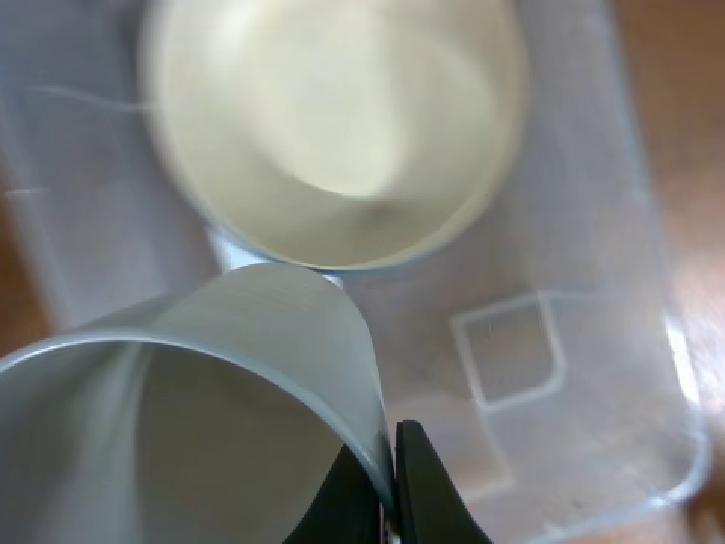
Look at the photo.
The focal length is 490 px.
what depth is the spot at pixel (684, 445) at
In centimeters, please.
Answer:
About 37.4 cm
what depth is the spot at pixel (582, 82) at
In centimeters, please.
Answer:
About 34.9 cm
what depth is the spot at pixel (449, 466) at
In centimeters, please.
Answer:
About 37.4 cm
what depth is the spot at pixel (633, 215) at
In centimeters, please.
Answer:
About 35.7 cm
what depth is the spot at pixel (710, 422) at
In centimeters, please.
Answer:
About 37.3 cm
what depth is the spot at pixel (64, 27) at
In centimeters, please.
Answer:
About 34.4 cm
